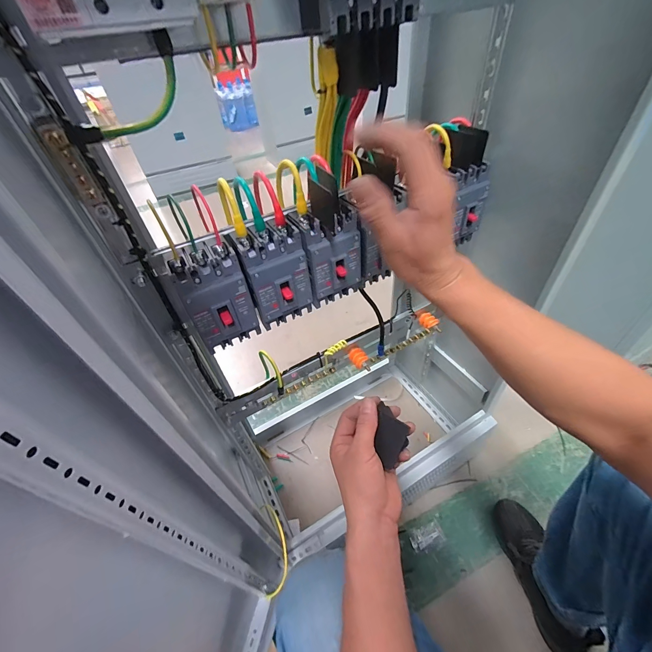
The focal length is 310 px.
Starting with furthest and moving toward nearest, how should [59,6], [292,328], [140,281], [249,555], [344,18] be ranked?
[292,328] → [249,555] → [140,281] → [344,18] → [59,6]

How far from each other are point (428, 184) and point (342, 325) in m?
1.110

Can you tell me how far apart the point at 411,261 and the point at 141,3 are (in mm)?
273

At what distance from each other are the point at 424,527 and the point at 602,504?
0.455 m

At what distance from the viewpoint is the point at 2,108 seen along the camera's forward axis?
249mm

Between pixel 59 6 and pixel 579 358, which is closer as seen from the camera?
pixel 59 6

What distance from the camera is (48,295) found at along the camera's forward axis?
0.462 feet

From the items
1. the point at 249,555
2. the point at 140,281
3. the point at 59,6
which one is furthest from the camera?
the point at 249,555

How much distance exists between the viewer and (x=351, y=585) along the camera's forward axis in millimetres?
300

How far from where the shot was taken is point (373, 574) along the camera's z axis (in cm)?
30.5

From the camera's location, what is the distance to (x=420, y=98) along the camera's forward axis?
590 millimetres

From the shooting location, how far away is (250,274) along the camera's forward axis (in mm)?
374

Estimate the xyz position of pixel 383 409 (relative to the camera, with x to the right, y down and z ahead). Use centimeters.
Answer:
(7.1, 10.2, 38.7)

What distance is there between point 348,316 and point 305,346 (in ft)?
0.766

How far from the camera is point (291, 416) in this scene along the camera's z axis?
101.4 cm

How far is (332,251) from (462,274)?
170mm

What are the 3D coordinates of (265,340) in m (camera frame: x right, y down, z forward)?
(-0.231, 0.054, 1.205)

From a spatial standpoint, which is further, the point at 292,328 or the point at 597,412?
the point at 292,328

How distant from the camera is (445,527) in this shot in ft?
2.627

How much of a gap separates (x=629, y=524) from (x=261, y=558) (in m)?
0.529

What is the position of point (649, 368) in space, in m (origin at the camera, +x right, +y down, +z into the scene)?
(1.066, 0.139, 1.036)

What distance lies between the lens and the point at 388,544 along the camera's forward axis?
32.1 centimetres

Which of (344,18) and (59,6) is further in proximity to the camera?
(344,18)
